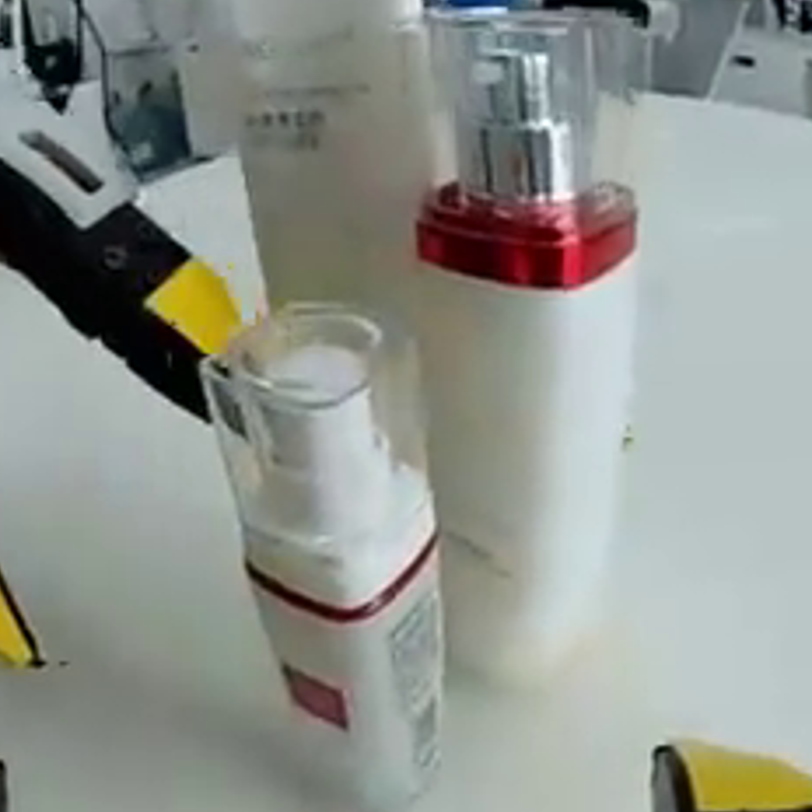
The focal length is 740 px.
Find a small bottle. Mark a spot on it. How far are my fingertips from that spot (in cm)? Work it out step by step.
Where the fingertips would meet: pixel (390, 743), depth: about 12.8 cm
Small bottle: pixel (313, 393), depth: about 10.5 cm
Forward = object depth - fingertip depth = 10.5 - 12.8 = -2.3 cm
Right of the fingertips: about -1.4 cm
Down from the fingertips: about -6.2 cm
Total distance = sqrt(forward^2 + right^2 + down^2) = sqrt((-2.3)^2 + (-1.4)^2 + (-6.2)^2) = 6.8 cm
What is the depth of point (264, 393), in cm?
10.8
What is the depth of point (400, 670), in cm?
13.3
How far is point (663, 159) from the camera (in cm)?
62.3
